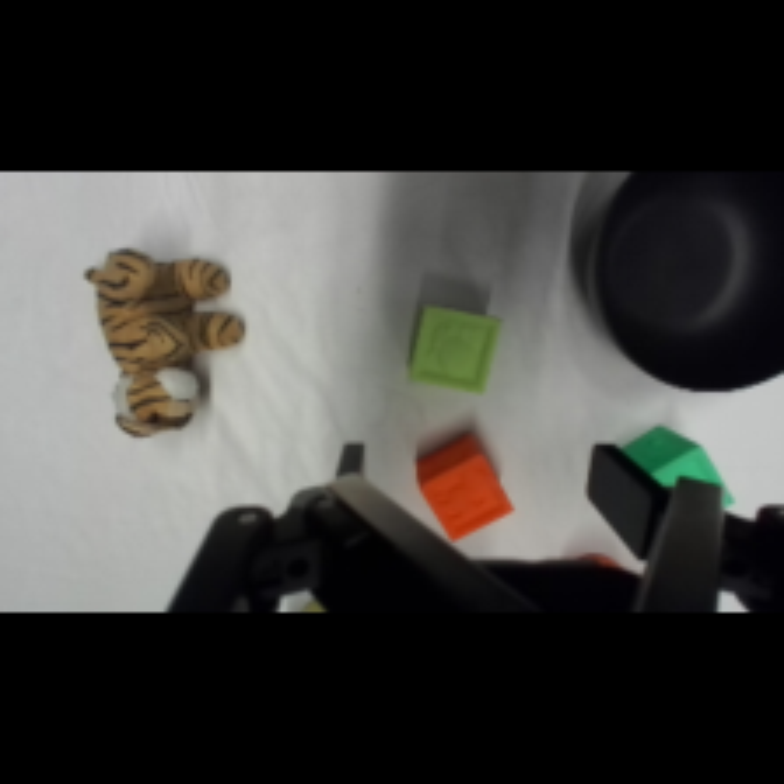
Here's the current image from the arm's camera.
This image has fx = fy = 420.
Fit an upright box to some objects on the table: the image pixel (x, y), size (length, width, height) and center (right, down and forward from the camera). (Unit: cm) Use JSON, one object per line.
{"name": "tiger plush toy", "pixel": [148, 316], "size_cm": [12.9, 8.2, 7.0], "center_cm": [-16.0, -3.6, 31.7]}
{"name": "orange block", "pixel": [460, 484], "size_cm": [6.0, 5.5, 5.3], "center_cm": [5.6, 7.4, 34.9]}

